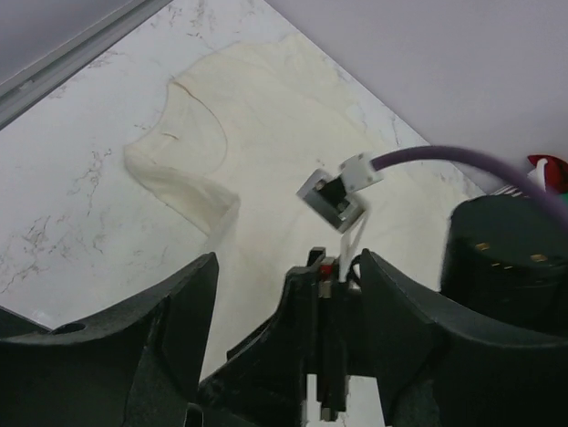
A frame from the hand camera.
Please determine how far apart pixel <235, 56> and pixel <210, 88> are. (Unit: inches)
4.1 inches
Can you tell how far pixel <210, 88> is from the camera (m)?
0.550 meters
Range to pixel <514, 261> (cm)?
14.6 centimeters
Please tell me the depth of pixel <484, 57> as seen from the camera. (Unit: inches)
27.1 inches
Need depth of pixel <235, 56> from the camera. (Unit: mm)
613 millimeters
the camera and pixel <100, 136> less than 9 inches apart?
no
